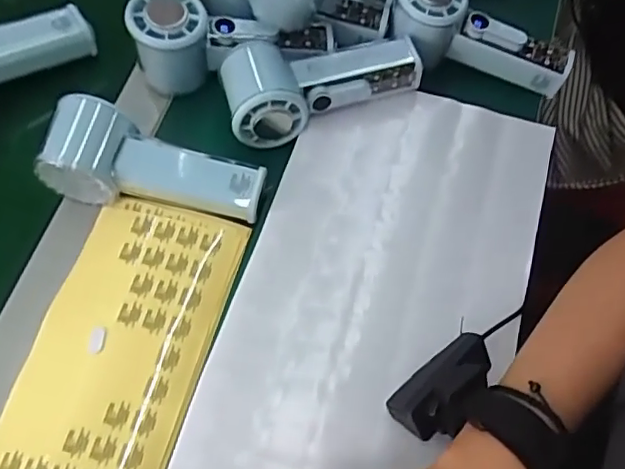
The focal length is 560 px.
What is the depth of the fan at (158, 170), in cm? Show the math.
Opposite edges: (47, 134), (256, 217)
Real size ≈ 16.4 cm
Size in the image = √((256 − 47)² + (217 − 134)²) = 225 px
Depth = focal length × real size / size in the image = 560 × 16.4 / 225 = 40.8 cm
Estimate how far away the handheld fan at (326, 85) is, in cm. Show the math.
Opposite edges: (220, 81), (421, 77)
Real size ≈ 15.6 cm
Size in the image = √((421 − 220)² + (81 − 77)²) = 201 px
Depth = focal length × real size / size in the image = 560 × 15.6 / 201 = 43.5 cm
